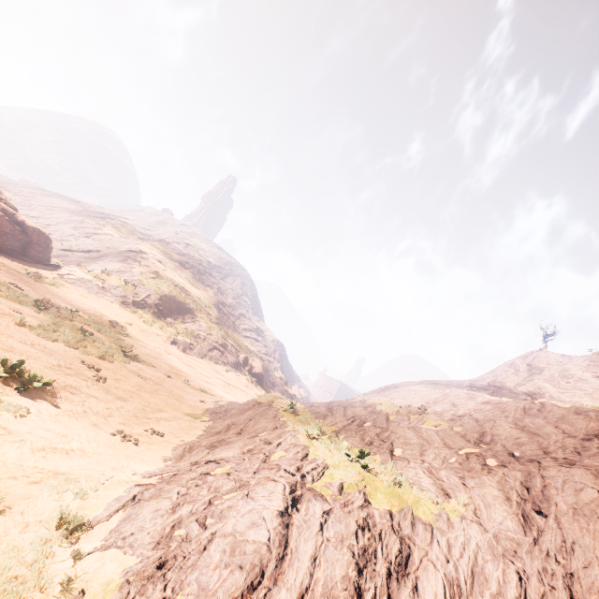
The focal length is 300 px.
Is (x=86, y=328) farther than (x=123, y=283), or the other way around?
(x=123, y=283)

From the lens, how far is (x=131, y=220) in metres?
70.7

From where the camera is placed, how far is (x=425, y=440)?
396 inches

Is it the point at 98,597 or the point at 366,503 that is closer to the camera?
the point at 98,597

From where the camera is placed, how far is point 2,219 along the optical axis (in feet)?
77.6

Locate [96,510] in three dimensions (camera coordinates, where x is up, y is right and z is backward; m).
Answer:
(-3.41, -3.28, -4.84)

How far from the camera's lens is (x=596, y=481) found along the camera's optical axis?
6.98m

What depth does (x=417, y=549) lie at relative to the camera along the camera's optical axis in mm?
5242

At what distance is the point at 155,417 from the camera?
416 inches

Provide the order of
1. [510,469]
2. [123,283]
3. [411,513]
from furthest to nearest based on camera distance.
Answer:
1. [123,283]
2. [510,469]
3. [411,513]

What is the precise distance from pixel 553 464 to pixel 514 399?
2090 centimetres

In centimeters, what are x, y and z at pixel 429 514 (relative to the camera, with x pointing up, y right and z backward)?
(-424, 256, -591)

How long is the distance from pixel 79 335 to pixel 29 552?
13.2 metres

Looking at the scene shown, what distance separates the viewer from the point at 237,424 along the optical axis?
11180 millimetres

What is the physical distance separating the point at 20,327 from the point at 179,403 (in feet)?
22.3

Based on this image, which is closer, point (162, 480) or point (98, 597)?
point (98, 597)

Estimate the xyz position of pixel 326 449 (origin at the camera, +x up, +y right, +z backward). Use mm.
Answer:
(-3554, 631, -7086)

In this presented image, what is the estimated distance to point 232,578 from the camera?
13.1 ft

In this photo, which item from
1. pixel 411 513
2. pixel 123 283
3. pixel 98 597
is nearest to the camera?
pixel 98 597

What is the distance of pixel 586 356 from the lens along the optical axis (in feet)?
103

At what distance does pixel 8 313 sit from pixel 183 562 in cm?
1348

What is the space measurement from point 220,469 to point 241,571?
2436 mm

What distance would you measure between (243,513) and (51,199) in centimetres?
7795
